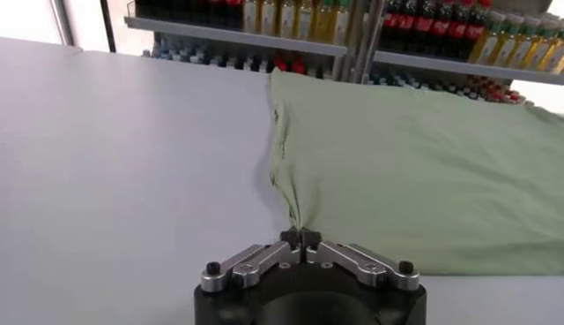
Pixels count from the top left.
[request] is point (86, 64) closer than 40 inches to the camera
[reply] yes
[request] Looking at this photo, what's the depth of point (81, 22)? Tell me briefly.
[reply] About 67.6 inches.
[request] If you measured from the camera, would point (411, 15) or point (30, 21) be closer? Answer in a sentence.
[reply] Point (411, 15) is closer to the camera.
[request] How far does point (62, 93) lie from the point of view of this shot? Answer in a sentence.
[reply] The depth is 15.0 inches.
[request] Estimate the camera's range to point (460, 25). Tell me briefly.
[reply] About 36.0 inches from the camera.
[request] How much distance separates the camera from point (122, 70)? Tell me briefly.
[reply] Looks like 18.0 inches.
